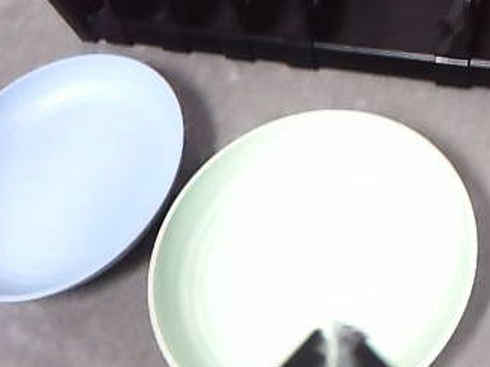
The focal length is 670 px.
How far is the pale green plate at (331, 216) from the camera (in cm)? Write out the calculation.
Physical size ≈ 20.4 cm
Edges: (149, 282), (476, 226)
Apparent size = √((476 - 149)² + (282 - 226)²) = 332 px
Depth = focal length · physical size / apparent size = 670 · 20.4 / 332 = 41.2 cm
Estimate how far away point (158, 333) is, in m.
0.404
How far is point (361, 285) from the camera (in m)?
0.405
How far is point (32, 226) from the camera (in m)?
0.486
